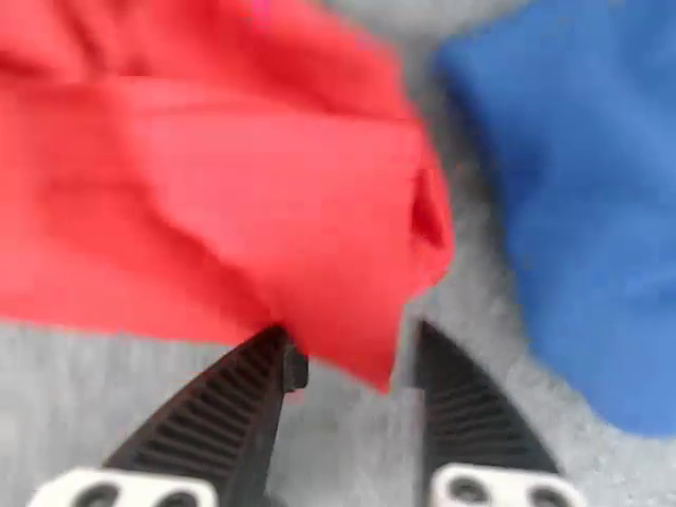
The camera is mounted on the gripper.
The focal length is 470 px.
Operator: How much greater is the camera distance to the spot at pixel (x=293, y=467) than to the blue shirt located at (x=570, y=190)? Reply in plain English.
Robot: The distance from the camera to the spot at pixel (x=293, y=467) exceeds that to the blue shirt located at (x=570, y=190) by 5.3 cm.
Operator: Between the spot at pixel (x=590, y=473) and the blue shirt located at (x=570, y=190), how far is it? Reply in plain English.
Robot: The Euclidean distance from the blue shirt located at (x=570, y=190) to the spot at pixel (x=590, y=473) measures 14.4 cm.
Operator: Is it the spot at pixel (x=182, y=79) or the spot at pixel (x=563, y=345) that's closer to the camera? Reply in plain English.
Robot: Measured from the camera, the closer of the spot at pixel (x=182, y=79) and the spot at pixel (x=563, y=345) is the spot at pixel (x=182, y=79).
